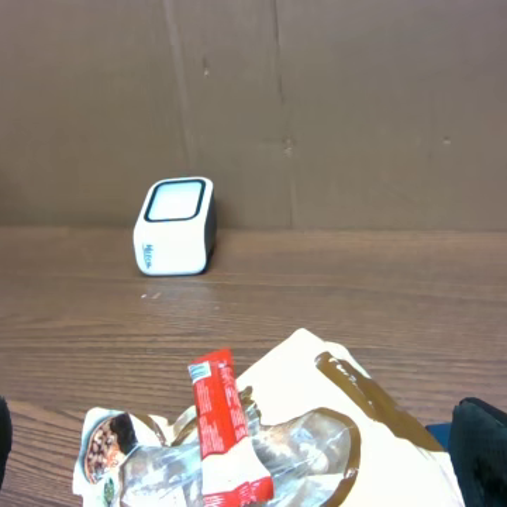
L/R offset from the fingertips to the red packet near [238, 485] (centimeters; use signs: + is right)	0.2
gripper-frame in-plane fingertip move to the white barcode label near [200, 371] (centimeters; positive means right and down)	(-2.4, 13.9)
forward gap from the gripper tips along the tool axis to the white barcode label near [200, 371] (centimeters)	18.6
